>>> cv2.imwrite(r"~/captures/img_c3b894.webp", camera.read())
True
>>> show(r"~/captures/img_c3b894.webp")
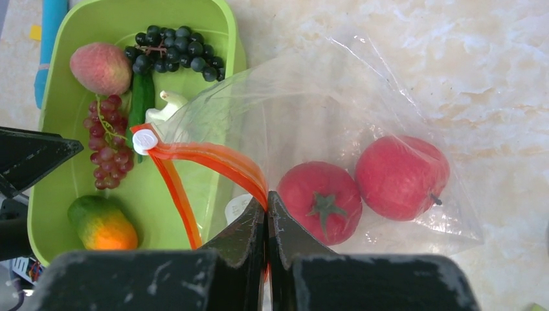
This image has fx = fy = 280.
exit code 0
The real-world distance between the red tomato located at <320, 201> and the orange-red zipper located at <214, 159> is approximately 0.14 m.
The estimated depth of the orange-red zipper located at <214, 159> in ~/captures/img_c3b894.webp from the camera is 0.13 m.
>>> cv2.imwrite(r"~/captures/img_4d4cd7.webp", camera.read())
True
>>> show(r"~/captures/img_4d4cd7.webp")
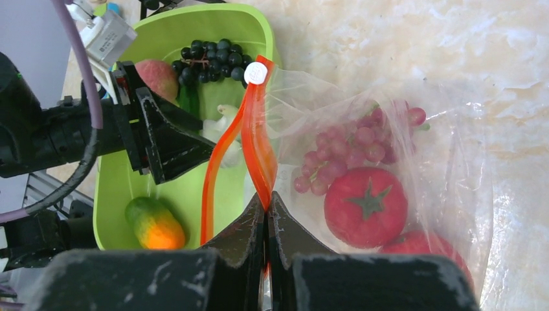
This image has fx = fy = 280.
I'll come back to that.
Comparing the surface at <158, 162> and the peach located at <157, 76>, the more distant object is the peach located at <157, 76>.
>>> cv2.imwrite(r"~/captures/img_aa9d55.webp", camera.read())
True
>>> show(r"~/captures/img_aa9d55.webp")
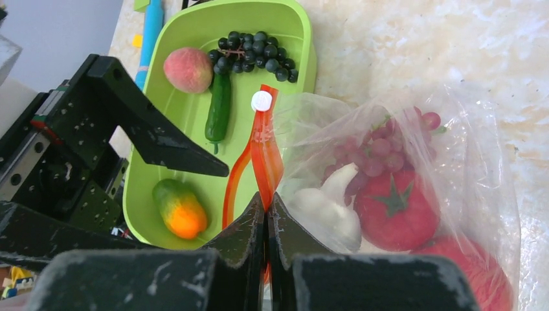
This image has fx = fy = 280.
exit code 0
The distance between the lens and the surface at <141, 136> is 0.21 m.
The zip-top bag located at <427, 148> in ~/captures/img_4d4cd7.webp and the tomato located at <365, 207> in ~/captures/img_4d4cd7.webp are 0.10 m apart.
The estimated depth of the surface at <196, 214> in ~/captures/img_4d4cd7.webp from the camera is 0.42 m.
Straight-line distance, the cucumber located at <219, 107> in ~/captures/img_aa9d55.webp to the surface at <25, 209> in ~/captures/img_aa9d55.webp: 0.32 m.
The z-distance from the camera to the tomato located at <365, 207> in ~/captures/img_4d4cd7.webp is 0.27 m.
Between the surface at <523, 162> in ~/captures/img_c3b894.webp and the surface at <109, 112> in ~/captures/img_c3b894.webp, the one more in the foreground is the surface at <523, 162> in ~/captures/img_c3b894.webp.
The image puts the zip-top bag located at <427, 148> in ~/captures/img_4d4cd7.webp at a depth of 0.29 m.
